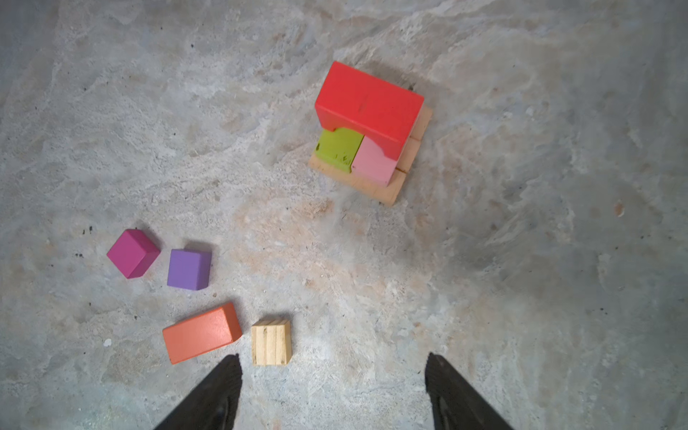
Would a gripper starting at the left edge of the image have less or more risk of hitting the orange block at (211,330) than one at the right edge?
=> more
To help a person at the camera spot the pink block at (132,253), should I tell them it's left or right of the ridged tan wooden block at (271,332)?
=> left
Because of the pink block at (132,253), which side of the frame is the risky lane, right or left?
=> left
Would packing the orange block at (211,330) away shrink the tally of items right of the gripper in the camera's view?
=> no
If this image loads line by line from the top down, which of the ridged tan wooden block at (271,332) or the pink block at (132,253) appears on screen first?
=> the pink block
